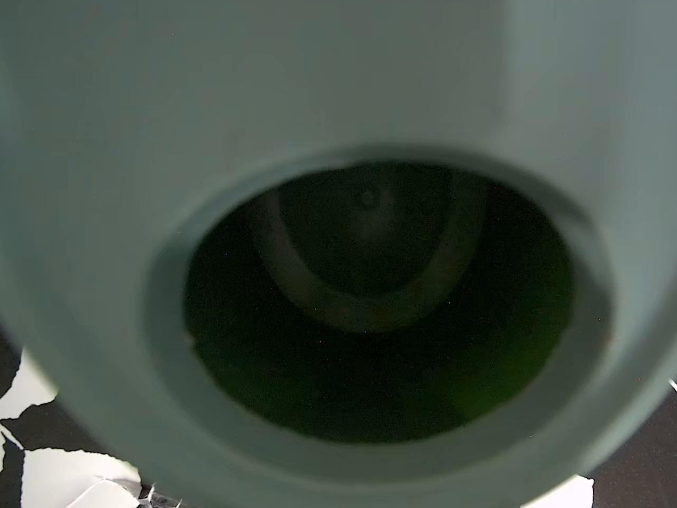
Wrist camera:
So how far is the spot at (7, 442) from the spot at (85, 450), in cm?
Roughly 5.9 cm in a straight line.
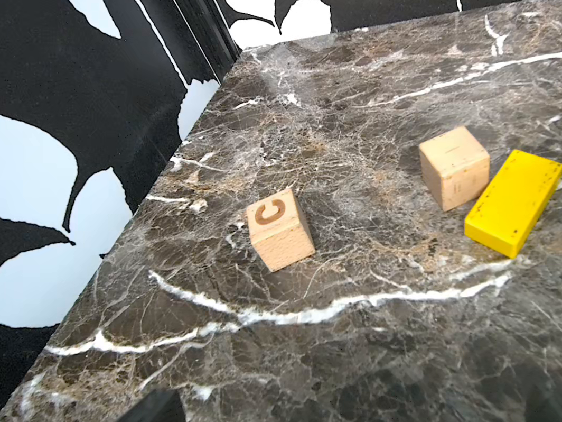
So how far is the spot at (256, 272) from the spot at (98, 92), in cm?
Roughly 23.7 cm in a straight line.
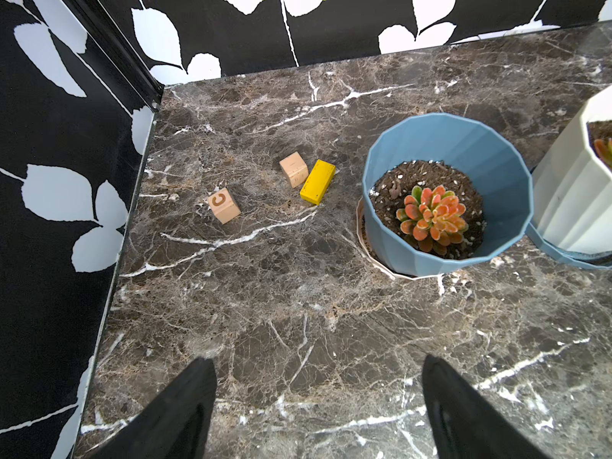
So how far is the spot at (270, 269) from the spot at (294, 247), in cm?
Roughly 4.1 cm in a straight line.
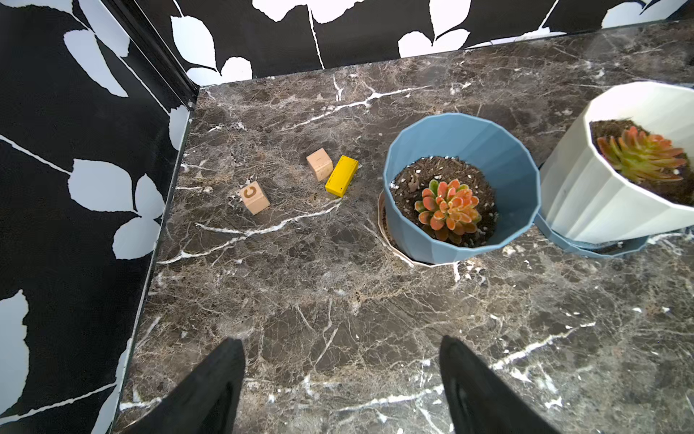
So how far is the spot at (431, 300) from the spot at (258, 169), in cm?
Roughly 31.9 cm in a straight line.
